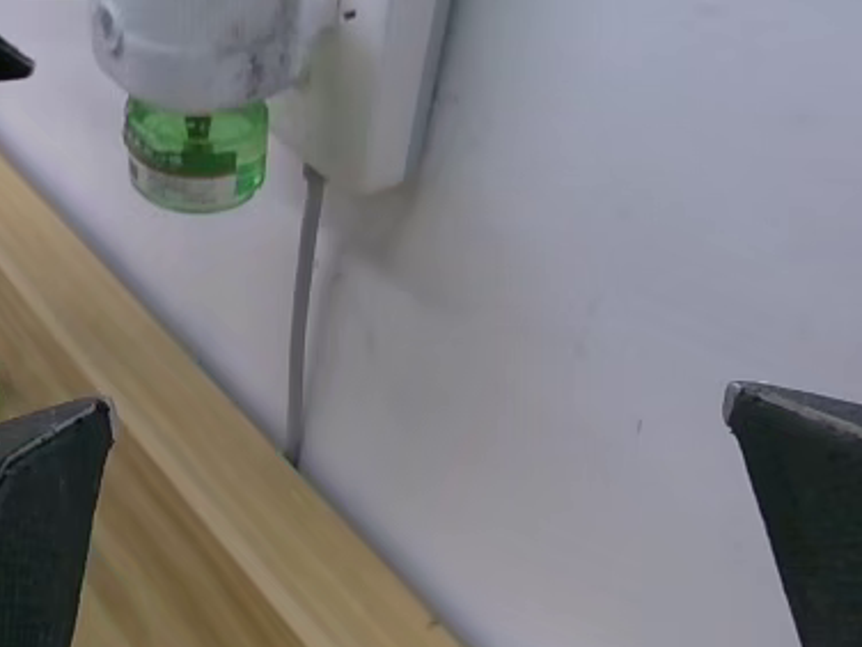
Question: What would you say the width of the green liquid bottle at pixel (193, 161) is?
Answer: 1.7 in

